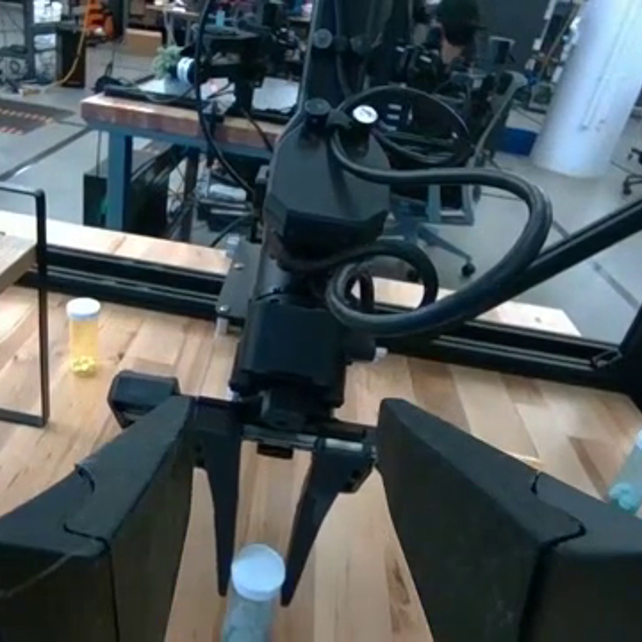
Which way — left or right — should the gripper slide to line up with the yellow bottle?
left

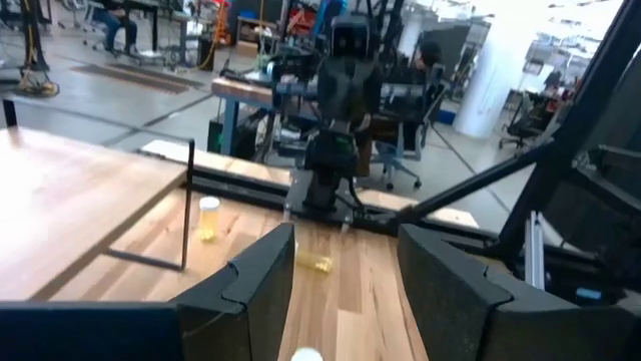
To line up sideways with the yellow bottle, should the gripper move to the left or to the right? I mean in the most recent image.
left

